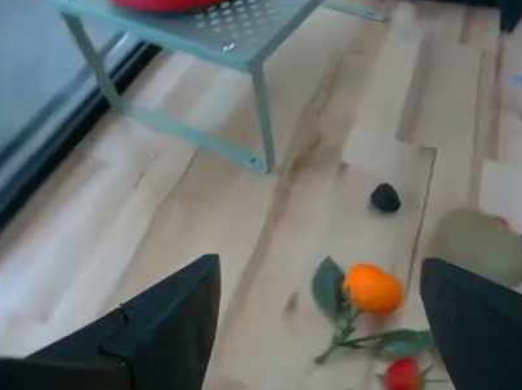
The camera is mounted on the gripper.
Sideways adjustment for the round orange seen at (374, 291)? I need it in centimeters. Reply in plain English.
About 5.2 cm right.

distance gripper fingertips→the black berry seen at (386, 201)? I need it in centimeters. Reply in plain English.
It's 26.4 cm.

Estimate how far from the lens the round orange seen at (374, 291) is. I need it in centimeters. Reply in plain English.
About 28.9 cm.

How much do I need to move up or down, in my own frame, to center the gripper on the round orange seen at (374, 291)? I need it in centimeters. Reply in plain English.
Shift 10.2 cm down to line up.

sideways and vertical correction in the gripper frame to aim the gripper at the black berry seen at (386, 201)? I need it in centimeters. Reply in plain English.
Move 7.7 cm right and 6.8 cm down.

